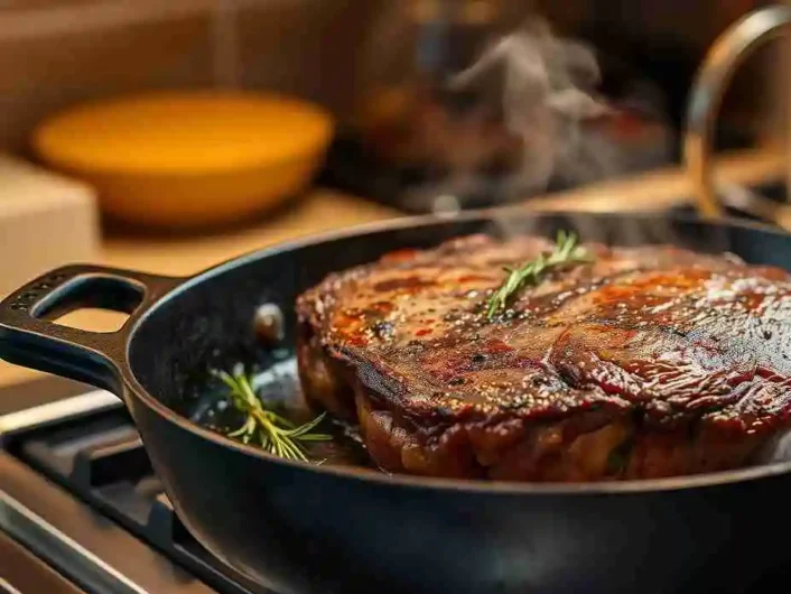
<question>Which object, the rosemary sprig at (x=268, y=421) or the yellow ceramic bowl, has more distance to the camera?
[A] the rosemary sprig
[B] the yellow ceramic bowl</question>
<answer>[B] the yellow ceramic bowl</answer>
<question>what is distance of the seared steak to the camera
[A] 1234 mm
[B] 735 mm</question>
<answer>[B] 735 mm</answer>
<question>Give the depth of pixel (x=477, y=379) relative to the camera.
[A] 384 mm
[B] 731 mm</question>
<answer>[B] 731 mm</answer>
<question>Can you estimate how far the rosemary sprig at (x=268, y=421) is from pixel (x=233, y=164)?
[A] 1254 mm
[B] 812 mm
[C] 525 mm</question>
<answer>[C] 525 mm</answer>
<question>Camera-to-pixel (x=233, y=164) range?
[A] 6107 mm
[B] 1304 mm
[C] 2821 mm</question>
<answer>[B] 1304 mm</answer>
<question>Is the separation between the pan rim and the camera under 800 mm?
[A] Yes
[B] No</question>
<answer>[A] Yes</answer>
